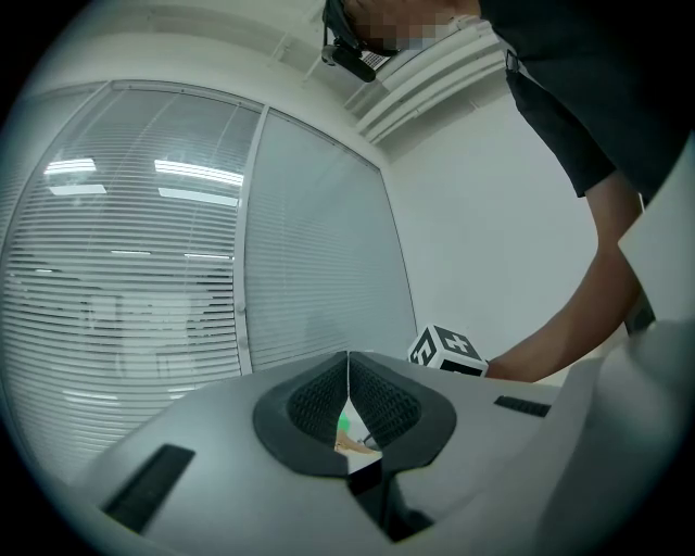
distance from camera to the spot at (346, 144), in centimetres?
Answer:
Roughly 103.2 cm.
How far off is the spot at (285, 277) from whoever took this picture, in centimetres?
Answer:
It's 59.2 cm away.
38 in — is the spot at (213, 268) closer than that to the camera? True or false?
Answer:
true
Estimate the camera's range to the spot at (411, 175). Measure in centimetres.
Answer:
Close to 129.1 cm.
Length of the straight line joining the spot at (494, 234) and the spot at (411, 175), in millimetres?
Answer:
The distance is about 871 mm.
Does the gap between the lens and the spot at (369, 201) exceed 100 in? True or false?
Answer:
false
